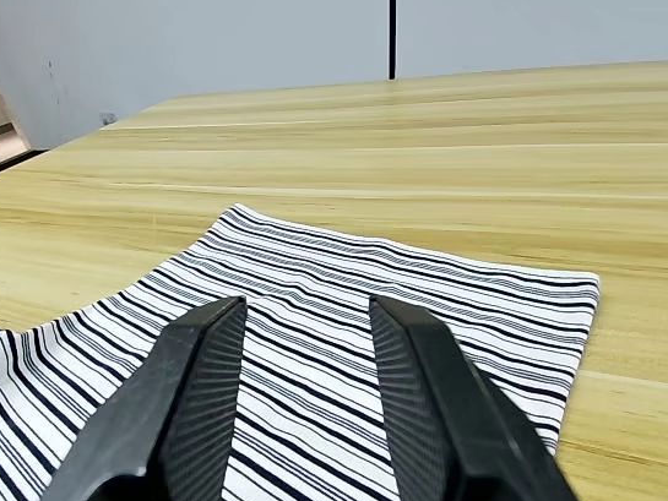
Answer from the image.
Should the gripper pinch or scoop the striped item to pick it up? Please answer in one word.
Pinch
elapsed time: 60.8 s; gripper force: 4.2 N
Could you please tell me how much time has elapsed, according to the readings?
60.8 s
What's the camera's distance to the point @ (439, 279)? Answer in millimeters.
267
What is the true 3D distance from the point @ (439, 279) to the point at (327, 327)? Answer in millimeters.
88
What's the straight distance from the point at (31, 268) over to the point at (233, 239)? Answer in millimeters.
202
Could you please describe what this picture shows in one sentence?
A black two-fingered gripper is positioned over a black-and-white striped cloth lying on a light wood-grain table.
Estimate the distance that separates the point at (373, 493) and the point at (202, 210). Answer in millimeters.
343
